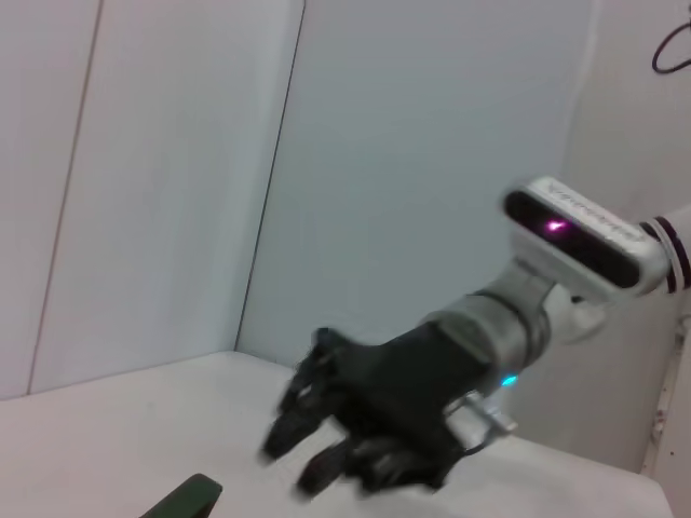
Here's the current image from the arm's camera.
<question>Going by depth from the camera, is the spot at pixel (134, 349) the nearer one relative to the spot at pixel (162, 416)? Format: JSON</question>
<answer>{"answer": false}</answer>
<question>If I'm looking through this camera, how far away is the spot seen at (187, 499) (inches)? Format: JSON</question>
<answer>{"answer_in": 12.3}</answer>
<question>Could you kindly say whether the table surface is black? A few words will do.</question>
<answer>No, it is white.</answer>
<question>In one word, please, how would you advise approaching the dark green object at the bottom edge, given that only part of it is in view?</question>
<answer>Slowly</answer>
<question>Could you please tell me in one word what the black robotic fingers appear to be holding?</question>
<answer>Nothing</answer>
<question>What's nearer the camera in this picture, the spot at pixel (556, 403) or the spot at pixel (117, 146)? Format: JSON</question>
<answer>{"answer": "spot at pixel (117, 146)"}</answer>
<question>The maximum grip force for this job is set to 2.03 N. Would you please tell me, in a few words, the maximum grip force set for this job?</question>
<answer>2.03 N</answer>
